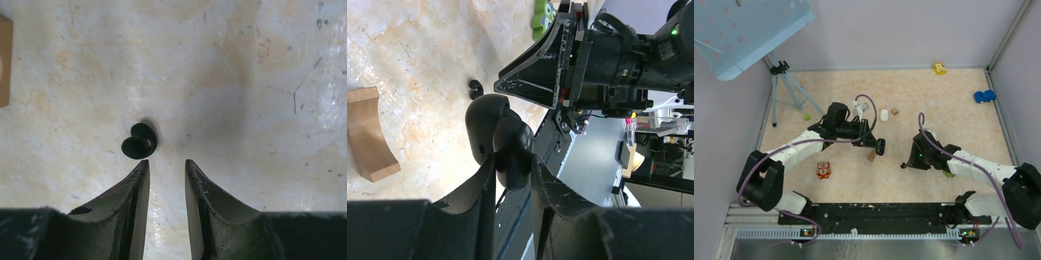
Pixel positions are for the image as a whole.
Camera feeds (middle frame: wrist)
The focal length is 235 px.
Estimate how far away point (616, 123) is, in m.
0.82
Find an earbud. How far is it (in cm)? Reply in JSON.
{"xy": [474, 89], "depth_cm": 30.1}
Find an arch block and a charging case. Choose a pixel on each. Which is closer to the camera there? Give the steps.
Arch block: at (365, 132), depth ~ 19.7 cm
Charging case: at (495, 127), depth ~ 12.8 cm
Depths: 12.8 < 19.7
Closer: charging case
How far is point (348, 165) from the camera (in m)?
0.20
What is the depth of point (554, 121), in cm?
46.4
